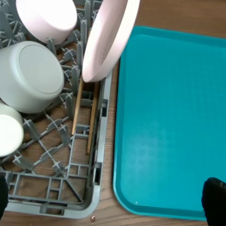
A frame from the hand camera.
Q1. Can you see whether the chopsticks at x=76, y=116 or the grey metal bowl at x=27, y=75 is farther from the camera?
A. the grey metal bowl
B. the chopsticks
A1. B

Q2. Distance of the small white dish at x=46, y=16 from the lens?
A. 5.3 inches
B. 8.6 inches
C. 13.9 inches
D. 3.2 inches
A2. C

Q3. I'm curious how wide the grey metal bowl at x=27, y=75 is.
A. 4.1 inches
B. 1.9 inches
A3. A

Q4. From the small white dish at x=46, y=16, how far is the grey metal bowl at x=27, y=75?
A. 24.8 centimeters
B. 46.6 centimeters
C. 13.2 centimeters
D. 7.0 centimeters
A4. C

